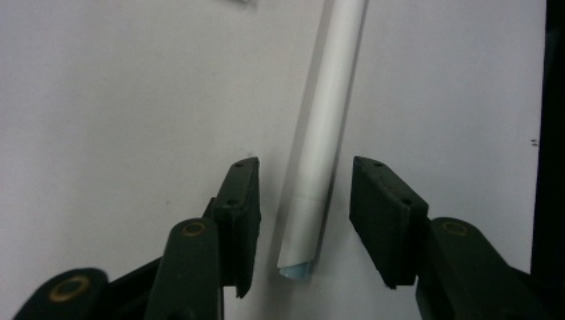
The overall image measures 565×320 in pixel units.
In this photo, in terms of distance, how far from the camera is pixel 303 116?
12.1cm

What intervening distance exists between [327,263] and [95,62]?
0.433ft

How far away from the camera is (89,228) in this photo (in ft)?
0.383

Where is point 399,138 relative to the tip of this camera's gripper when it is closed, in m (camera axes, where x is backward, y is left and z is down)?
(-0.005, -0.038, -0.017)

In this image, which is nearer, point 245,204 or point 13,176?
point 245,204

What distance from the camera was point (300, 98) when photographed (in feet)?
0.403

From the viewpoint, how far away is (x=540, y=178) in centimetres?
11.5

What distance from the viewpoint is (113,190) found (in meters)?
0.119

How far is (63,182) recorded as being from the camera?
0.120 m

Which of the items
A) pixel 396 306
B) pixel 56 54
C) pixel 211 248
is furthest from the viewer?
pixel 56 54

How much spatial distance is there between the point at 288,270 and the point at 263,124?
0.058m

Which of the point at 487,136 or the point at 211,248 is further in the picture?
the point at 487,136

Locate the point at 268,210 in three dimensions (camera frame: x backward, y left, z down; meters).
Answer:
(-0.116, 0.006, 0.020)

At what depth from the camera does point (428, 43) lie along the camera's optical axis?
125 millimetres

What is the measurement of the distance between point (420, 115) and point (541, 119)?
0.051 m

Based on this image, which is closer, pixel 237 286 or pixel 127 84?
pixel 237 286

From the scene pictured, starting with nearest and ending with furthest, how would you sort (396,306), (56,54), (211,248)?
1. (211,248)
2. (396,306)
3. (56,54)

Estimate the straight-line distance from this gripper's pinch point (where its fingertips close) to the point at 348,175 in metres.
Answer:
0.017

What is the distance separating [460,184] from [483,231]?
2.0 centimetres

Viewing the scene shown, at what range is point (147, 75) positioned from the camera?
0.126m

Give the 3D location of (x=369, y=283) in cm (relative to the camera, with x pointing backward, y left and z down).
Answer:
(-11.0, -3.3, 4.7)

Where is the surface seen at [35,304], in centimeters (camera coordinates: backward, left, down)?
(-4.8, 4.1, 2.4)

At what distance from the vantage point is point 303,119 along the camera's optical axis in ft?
0.398

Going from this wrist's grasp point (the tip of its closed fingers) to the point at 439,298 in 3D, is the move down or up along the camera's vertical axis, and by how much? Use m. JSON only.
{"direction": "down", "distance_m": 0.021}

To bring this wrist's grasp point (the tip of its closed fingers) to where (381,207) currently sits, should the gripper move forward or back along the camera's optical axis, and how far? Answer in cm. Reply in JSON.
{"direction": "back", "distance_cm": 3.8}

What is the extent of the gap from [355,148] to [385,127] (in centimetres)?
1.6

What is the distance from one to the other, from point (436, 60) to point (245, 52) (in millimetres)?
82
